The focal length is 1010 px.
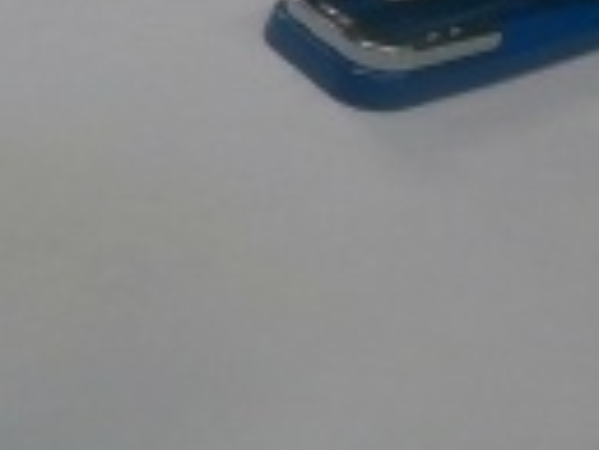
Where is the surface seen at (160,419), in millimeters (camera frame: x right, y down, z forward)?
(-27, 38, 190)

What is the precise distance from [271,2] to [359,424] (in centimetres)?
17.6

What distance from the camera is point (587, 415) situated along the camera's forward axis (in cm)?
20.9

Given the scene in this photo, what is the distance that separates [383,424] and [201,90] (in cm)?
12.4

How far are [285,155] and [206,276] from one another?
54 mm

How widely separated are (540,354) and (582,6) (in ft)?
0.498

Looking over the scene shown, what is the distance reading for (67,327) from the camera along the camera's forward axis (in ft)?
0.675

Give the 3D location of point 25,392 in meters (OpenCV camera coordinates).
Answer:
(-0.054, 0.033, 0.190)

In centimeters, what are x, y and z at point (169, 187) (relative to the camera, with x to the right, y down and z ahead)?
(-3.3, -0.9, 24.8)

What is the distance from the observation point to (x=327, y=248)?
0.238 meters

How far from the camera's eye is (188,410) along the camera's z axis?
0.635 feet

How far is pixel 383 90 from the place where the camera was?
0.286 metres

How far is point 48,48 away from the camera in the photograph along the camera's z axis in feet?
0.959

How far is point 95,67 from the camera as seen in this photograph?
288 mm

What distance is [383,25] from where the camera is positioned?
294 mm

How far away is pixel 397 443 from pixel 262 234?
0.066 m

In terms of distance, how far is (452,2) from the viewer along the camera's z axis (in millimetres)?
305
